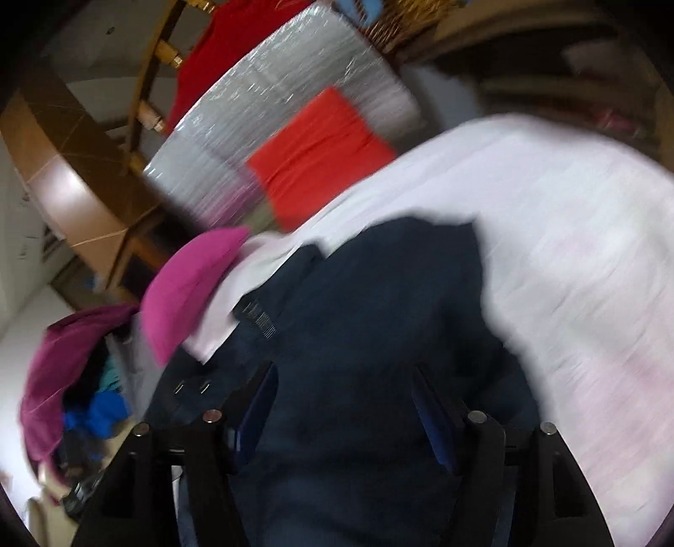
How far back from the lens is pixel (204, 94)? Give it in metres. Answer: 0.596
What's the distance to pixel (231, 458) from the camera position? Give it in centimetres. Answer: 6.1
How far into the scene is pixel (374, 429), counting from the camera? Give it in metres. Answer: 0.161
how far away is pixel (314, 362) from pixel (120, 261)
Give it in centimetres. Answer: 106.4
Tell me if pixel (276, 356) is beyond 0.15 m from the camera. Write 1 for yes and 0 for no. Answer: 1
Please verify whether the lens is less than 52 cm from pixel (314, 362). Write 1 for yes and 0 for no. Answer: 1
